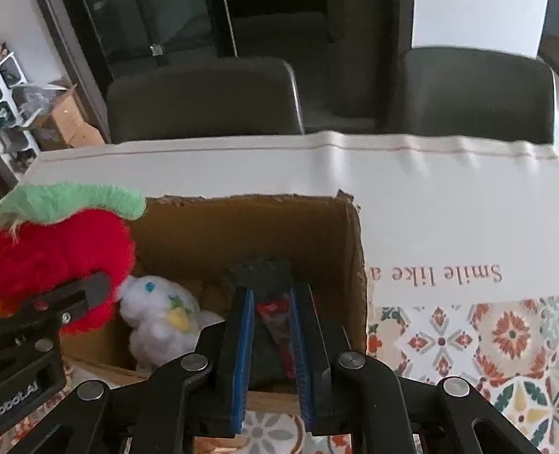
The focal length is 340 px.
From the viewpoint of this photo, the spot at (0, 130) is 1.338 m away.
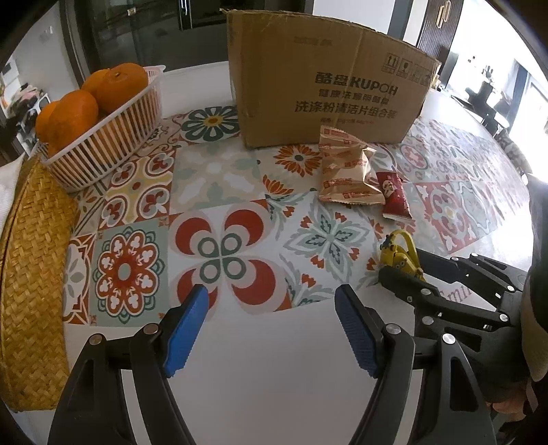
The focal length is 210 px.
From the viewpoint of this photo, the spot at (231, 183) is 0.198 m away.
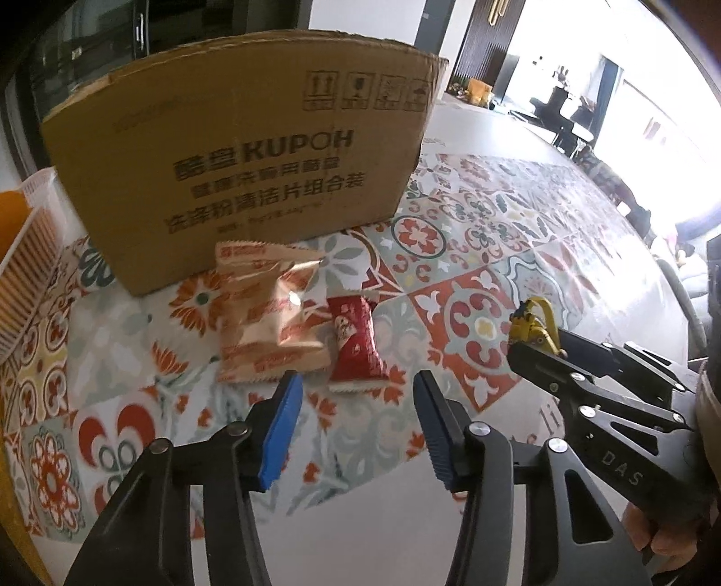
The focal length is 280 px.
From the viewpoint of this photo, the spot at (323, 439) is 0.140 m away.
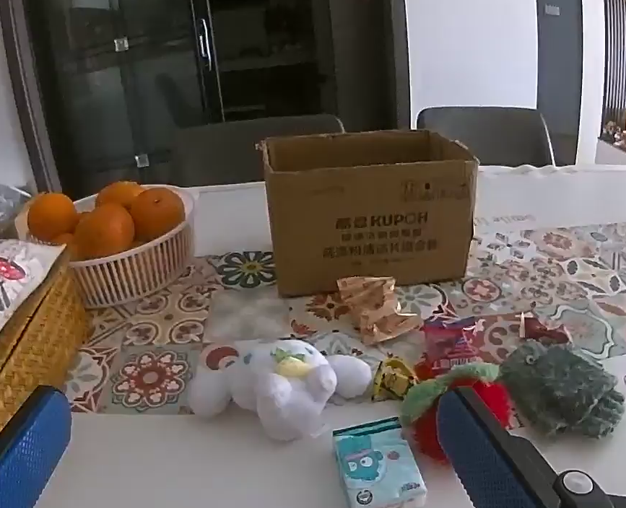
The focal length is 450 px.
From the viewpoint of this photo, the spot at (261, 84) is 1.760 m away.
